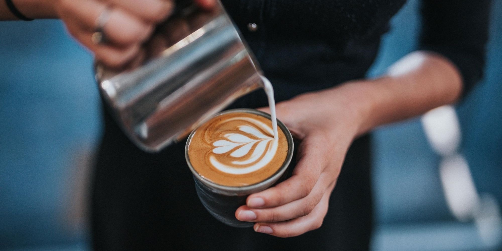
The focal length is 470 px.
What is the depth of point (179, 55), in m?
0.287
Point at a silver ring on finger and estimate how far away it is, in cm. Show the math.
Location: (100, 27)
Opposite edges: (96, 44), (107, 6)
Span in the image = sqrt((107 - 96)**2 + (44 - 6)**2) = 40 px
Actual span ~ 2.2 cm
Distance = focal length * actual span / span in the image = 470 * 2.2 / 40 = 25.9 cm
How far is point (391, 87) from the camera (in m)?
0.468
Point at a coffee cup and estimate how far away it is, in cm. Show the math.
Location: (237, 160)
Opposite edges: (203, 205), (269, 115)
Span in the image = sqrt((269 - 203)**2 + (205 - 115)**2) = 112 px
Actual span ~ 8.8 cm
Distance = focal length * actual span / span in the image = 470 * 8.8 / 112 = 36.9 cm
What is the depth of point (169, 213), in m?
0.456
